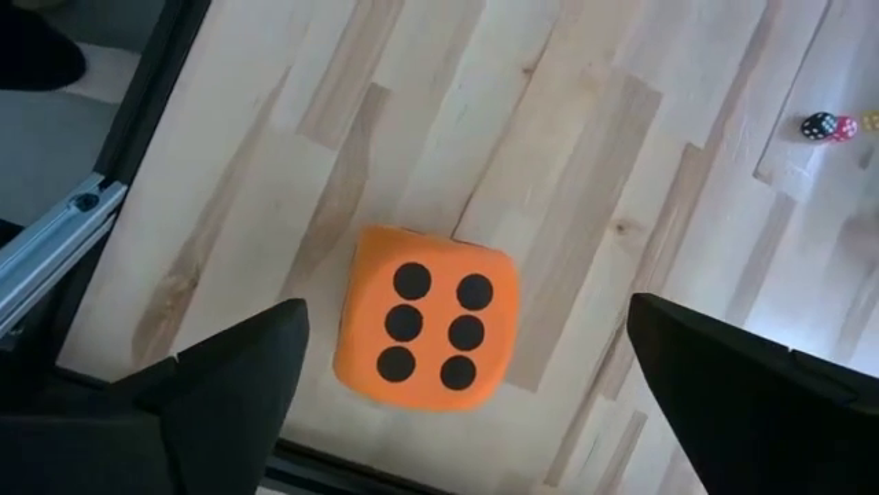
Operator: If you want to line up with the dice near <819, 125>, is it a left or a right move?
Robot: Right.
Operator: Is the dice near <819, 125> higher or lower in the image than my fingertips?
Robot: Higher.
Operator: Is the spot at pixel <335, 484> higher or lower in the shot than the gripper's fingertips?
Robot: Lower.
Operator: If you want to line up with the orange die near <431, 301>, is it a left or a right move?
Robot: Left.
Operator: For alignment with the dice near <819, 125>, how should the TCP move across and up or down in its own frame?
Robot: Right by 25.6 cm; up by 2.5 cm.
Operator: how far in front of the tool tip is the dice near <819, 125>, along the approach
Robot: 22.2 cm.
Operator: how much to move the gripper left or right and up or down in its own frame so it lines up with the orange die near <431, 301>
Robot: Left by 1.3 cm; down by 3.9 cm.
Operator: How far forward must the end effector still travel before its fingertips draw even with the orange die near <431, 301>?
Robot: 8.4 cm.
